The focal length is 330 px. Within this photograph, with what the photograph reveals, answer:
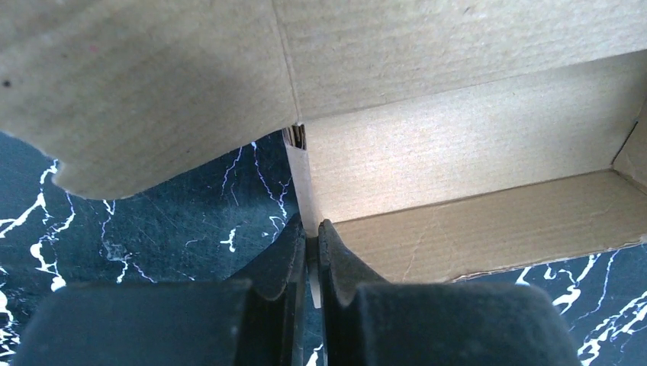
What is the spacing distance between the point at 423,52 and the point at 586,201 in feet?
0.51

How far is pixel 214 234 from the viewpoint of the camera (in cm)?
18.6

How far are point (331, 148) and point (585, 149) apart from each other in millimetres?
138

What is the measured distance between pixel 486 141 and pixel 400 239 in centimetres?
6.6

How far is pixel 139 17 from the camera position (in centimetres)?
6.4

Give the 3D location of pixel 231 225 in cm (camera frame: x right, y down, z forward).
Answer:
(-4.8, 2.2, 18.5)

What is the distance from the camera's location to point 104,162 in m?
0.08

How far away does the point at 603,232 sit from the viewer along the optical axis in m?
0.16

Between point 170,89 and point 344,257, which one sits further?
point 344,257

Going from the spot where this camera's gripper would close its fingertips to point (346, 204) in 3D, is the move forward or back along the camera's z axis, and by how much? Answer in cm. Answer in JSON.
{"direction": "forward", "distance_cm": 3.0}

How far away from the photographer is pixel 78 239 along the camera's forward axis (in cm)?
17.5

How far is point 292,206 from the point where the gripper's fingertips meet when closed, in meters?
0.04

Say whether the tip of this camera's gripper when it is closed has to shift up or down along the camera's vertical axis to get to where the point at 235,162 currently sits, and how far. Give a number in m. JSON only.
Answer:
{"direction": "up", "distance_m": 0.030}

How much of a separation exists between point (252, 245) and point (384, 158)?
9.1 centimetres

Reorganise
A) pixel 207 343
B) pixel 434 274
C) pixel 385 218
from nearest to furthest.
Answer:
1. pixel 207 343
2. pixel 434 274
3. pixel 385 218

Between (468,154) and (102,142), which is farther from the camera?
(468,154)

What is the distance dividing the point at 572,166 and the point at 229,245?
19.8 centimetres

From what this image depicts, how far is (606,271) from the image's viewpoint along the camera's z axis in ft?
0.82

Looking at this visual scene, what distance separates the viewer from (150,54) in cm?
6.8

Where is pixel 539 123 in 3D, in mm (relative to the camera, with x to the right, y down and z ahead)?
(110, -31, 162)

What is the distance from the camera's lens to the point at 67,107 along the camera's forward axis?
6.9cm

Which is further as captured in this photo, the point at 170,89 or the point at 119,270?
the point at 119,270

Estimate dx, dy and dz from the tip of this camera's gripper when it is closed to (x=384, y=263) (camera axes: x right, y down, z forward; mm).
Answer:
(36, 22, 18)

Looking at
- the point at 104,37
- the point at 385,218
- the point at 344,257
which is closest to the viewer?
the point at 104,37

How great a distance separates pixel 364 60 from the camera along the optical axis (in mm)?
81

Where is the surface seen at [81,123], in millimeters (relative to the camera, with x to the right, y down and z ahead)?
(-52, -14, 72)

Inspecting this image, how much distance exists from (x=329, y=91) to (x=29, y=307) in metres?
0.22
